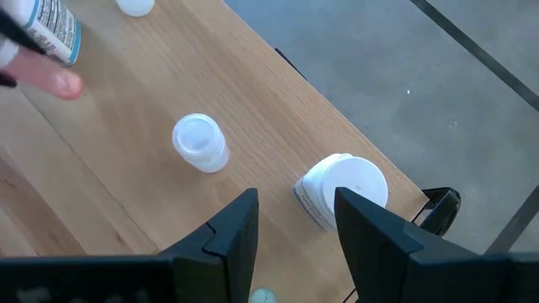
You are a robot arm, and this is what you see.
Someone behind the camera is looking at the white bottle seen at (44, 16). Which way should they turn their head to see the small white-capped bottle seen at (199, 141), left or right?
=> right
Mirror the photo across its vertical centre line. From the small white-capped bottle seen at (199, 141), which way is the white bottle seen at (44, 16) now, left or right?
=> right
